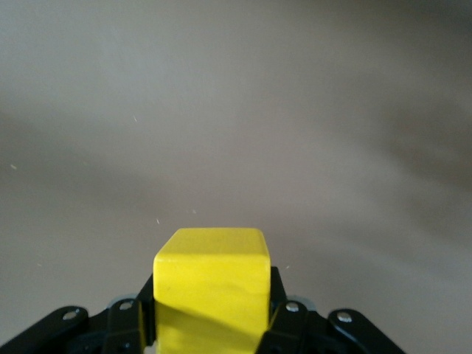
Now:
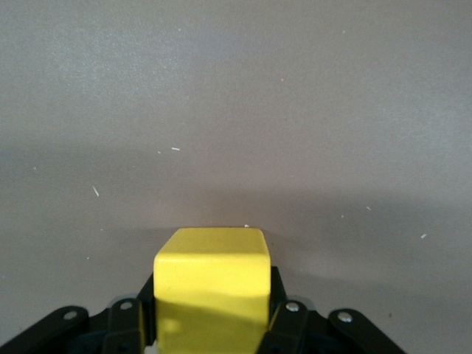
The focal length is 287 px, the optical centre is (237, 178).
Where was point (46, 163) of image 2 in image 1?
[140, 205]
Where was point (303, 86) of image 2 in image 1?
[249, 198]
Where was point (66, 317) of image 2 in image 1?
on the gripper
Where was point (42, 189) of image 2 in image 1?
[136, 215]
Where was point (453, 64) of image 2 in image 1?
[309, 202]
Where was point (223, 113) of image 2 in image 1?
[216, 201]
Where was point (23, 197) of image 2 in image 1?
[127, 216]
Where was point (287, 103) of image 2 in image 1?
[242, 203]
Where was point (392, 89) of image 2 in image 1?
[284, 206]
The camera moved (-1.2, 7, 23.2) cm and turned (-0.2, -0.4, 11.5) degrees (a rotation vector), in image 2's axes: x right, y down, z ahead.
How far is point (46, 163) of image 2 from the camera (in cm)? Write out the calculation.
In image 1: (140, 205)
Lens distortion: small
Corrected for the turn = (140, 205) rotated by (0.2, 0.4, -11.5) degrees = (149, 222)
Disparity in x = 149 - 46 = 103 px
Pixels from centre = 149 - 237 = -88 px
Depth = (focal length × move right - pixels from centre × move ahead) / disparity = (287 × (-1.2) - (-88) × 23.2) / 103 = (-344.4 - (-2041.6)) / 103 = 1697.2 / 103 = 16.5 cm
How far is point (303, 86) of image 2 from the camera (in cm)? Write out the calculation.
In image 1: (249, 198)
Lens distortion: small
Corrected for the turn = (249, 198) rotated by (0.2, 0.4, -11.5) degrees = (255, 194)
Disparity in y = 194 - 86 = 108 px
Pixels from centre = 194 - 178 = 16 px
Depth = (focal length × move down - pixels from centre × move ahead) / disparity = (287 × 7 - 16 × 23.2) / 108 = (2009 - 371.2) / 108 = 1637.8 / 108 = 15.2 cm
